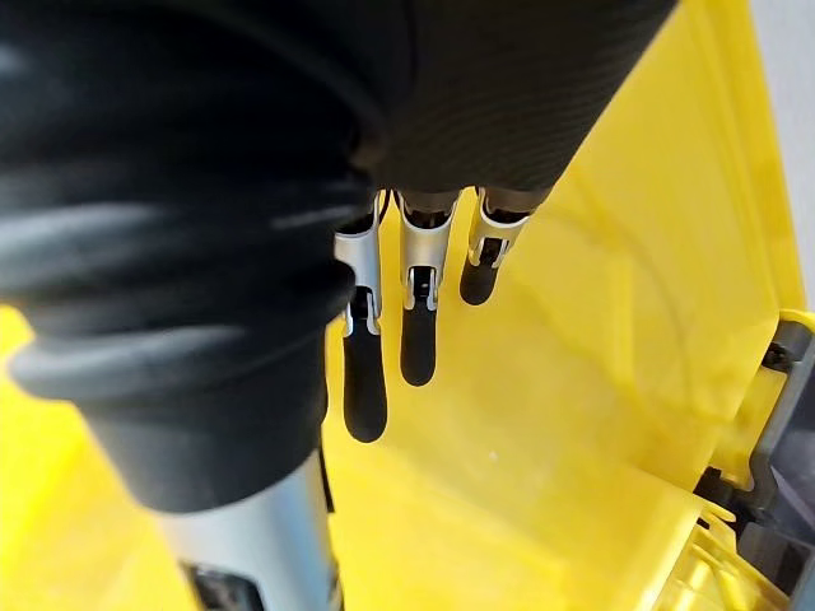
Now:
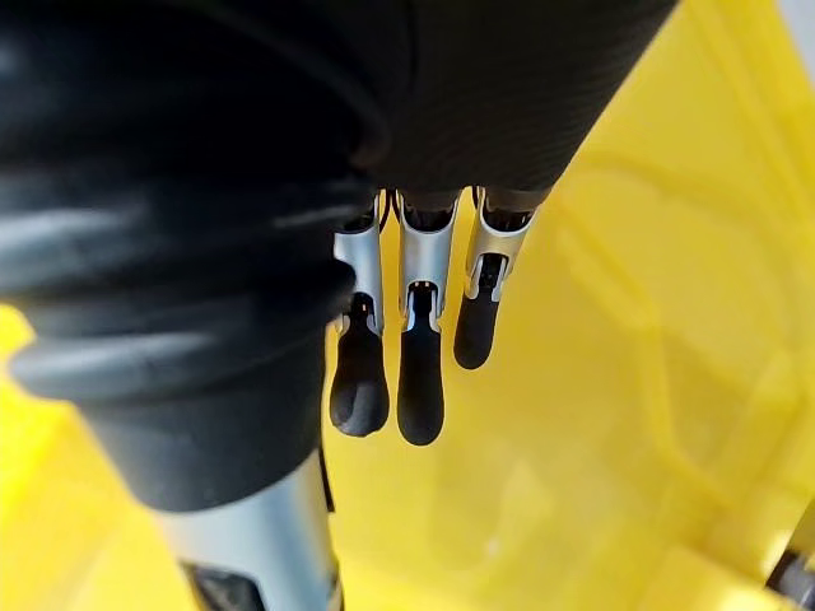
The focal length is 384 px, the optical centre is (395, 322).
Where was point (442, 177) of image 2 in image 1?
on the gripper
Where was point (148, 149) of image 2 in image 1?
on the gripper
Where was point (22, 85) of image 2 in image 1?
on the gripper
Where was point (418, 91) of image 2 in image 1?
on the gripper
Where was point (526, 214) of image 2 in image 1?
on the gripper
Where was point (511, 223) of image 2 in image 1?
on the gripper
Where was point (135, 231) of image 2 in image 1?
on the gripper
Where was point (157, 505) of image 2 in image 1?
on the gripper
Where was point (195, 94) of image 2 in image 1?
on the gripper
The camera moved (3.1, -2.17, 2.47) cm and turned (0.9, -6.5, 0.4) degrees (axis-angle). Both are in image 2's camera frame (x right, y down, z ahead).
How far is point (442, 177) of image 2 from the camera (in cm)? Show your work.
In image 1: it moves with the camera, so can't triangulate
Estimated depth: about 7.5 cm
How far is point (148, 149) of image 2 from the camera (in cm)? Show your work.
In image 1: it moves with the camera, so can't triangulate
Estimated depth: about 4.1 cm
